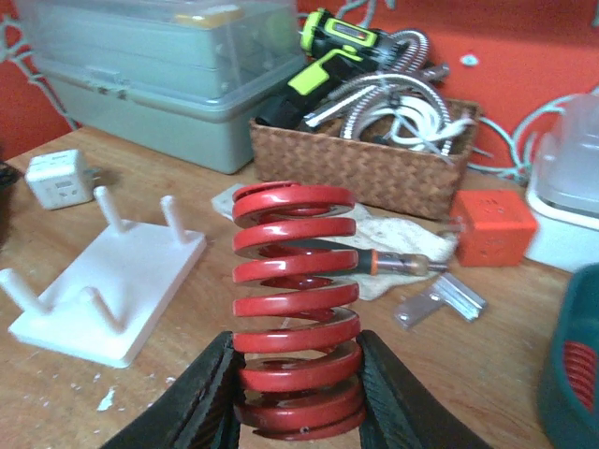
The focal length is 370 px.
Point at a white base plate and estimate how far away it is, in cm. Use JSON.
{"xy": [138, 267], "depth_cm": 37.4}
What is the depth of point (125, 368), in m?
0.31
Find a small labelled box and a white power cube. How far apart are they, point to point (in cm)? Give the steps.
Small labelled box: pixel (498, 222), depth ≈ 33.9 cm
White power cube: pixel (59, 178), depth ≈ 45.0 cm
Offset in the image plane ≈ 48.9 cm
Depth offset = 45.0 - 33.9 = 11.1 cm
Straight-line distance = √(offset in the image plane² + depth offset²) = √(48.9² + 11.1²) = 50.1 cm
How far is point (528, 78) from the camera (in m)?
0.45
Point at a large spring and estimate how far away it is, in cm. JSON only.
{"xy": [300, 398], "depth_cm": 7.0}
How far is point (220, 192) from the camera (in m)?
0.49
